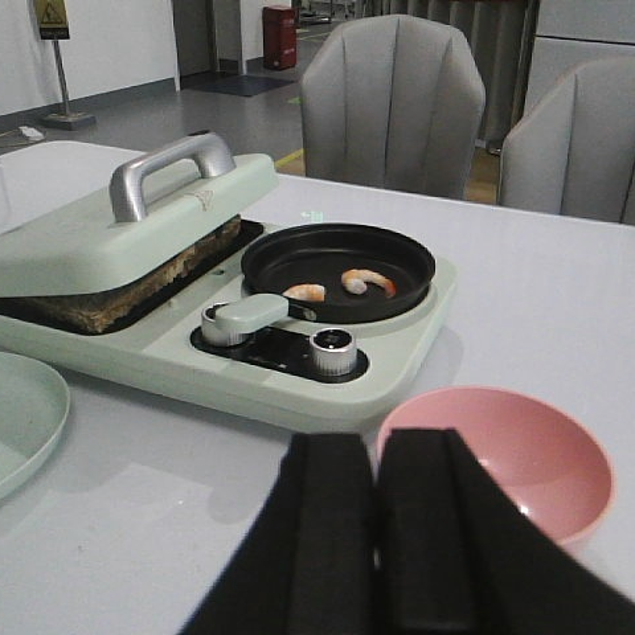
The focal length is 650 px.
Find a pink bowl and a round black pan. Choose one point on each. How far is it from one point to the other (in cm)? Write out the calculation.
Pink bowl: at (541, 457), depth ≈ 40.4 cm
Round black pan: at (306, 254), depth ≈ 60.5 cm
Gap across the image ≈ 21.4 cm
Depth gap = 60.5 − 40.4 = 20.1 cm
Straight-line distance = √(gap across the image² + depth gap²) = √(21.4² + 20.1²) = 29.4 cm
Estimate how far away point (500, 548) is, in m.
0.077
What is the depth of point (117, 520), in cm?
39.5
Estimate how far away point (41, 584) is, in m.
0.355
